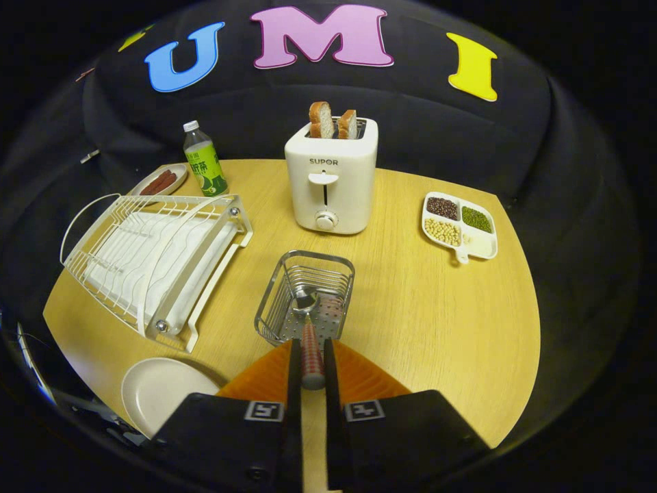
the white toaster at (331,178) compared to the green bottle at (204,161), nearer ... white toaster
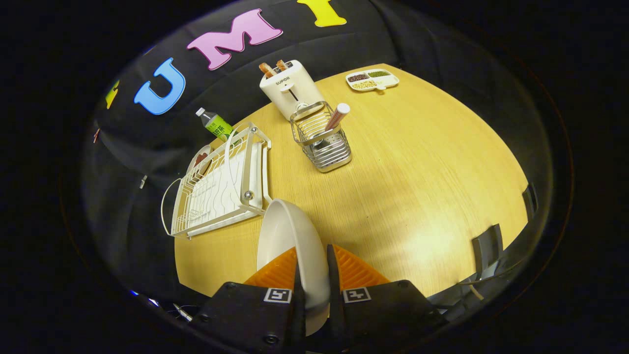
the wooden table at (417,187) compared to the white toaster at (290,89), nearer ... wooden table
